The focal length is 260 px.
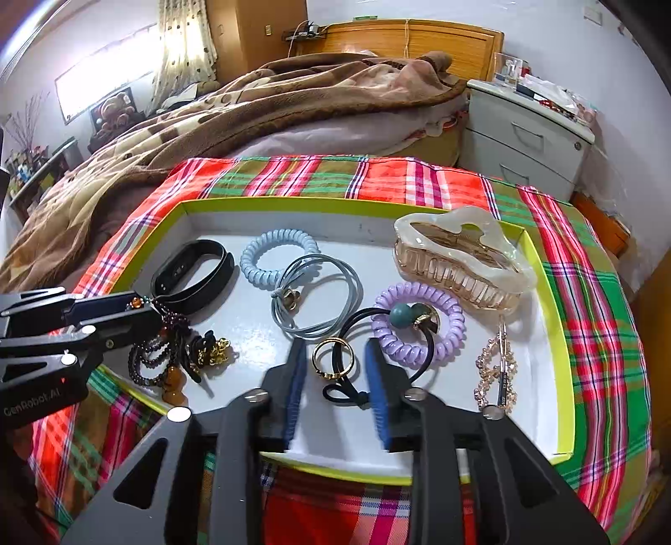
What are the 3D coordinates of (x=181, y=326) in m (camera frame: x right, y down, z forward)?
(-0.091, 0.027, 0.134)

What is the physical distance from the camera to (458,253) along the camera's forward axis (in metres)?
0.13

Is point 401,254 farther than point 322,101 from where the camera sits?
No

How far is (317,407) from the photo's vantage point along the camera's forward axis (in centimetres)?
11.5

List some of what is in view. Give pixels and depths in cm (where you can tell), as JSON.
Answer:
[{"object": "white nightstand", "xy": [529, 134], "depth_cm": 46.8}, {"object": "plaid cloth", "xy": [600, 294]}, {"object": "crystal clip", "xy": [499, 369], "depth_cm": 11.3}, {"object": "black hair tie", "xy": [339, 349]}, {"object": "black wristband", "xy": [193, 273], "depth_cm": 17.7}, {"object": "blue coil tie", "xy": [277, 256]}]

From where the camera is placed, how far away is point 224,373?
127 millimetres

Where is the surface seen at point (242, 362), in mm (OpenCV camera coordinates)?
(-50, 45, 131)

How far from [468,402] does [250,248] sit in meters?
0.17

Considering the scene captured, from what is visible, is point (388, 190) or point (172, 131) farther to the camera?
point (172, 131)

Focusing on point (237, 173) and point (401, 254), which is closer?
point (401, 254)

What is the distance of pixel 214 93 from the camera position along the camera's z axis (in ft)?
2.93

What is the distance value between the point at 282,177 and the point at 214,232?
3.78 inches

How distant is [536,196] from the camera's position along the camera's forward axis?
0.22m

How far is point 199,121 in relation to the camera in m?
0.59

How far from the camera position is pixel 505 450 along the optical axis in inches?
1.85

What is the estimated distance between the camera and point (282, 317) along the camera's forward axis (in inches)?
5.61

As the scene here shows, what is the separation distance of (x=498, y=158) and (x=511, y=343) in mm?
726

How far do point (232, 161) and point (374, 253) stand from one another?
0.24m
